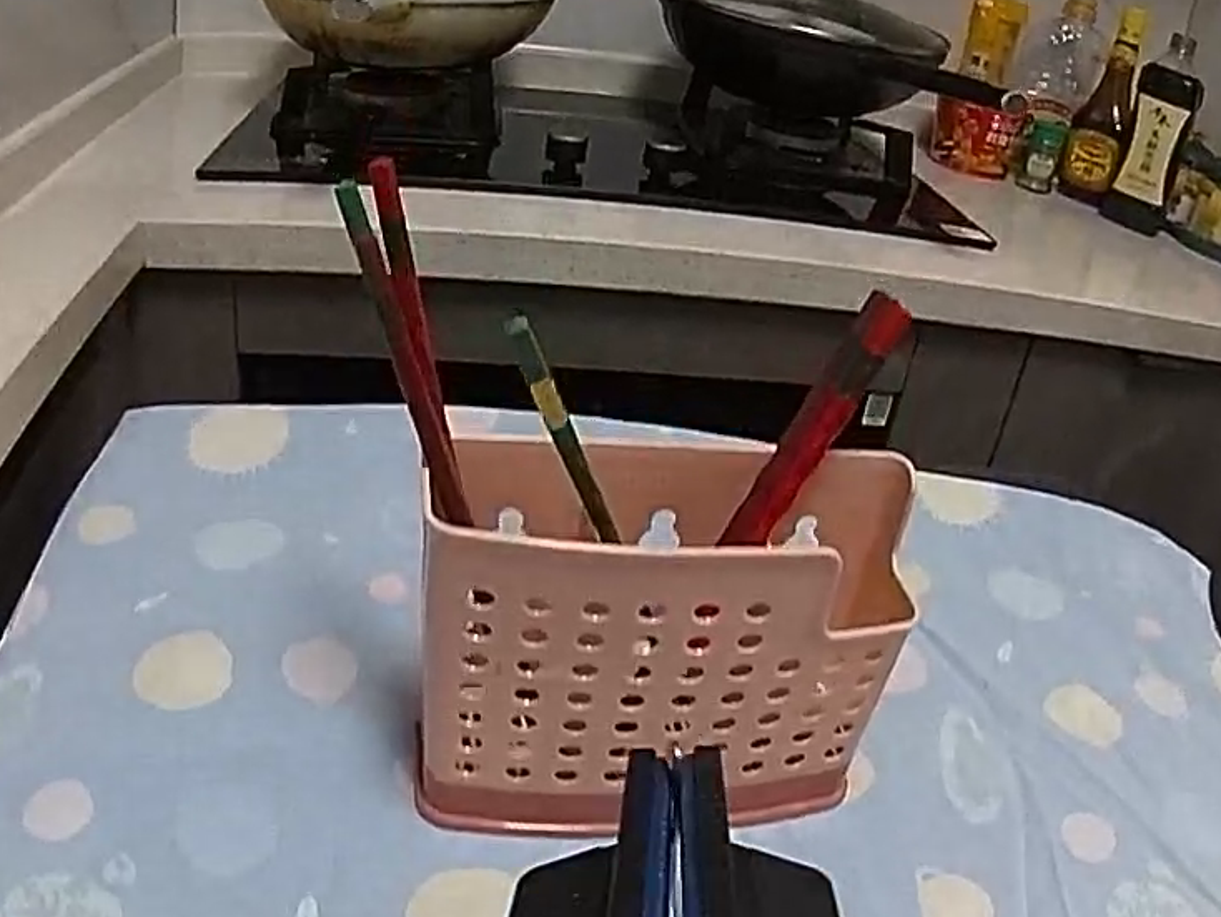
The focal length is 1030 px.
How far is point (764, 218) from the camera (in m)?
0.904
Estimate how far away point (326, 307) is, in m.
0.783
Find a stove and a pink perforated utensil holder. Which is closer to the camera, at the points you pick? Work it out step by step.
Stove: at (444, 123), depth ≈ 95.7 cm
Pink perforated utensil holder: at (566, 658), depth ≈ 34.4 cm
Compare the depths: 34.4 < 95.7
Answer: pink perforated utensil holder
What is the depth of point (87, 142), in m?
0.841
